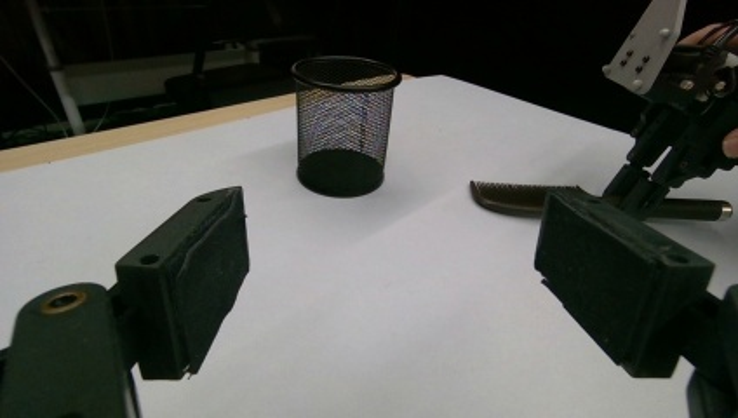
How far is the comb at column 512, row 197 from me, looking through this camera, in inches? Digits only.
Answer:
13.3
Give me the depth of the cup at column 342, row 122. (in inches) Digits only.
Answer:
11.6
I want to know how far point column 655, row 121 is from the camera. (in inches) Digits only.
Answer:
12.4
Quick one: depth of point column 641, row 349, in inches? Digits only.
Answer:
2.9
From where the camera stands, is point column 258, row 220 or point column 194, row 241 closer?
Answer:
point column 194, row 241
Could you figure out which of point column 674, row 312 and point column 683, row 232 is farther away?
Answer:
point column 683, row 232
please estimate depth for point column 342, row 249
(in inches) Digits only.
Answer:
11.0
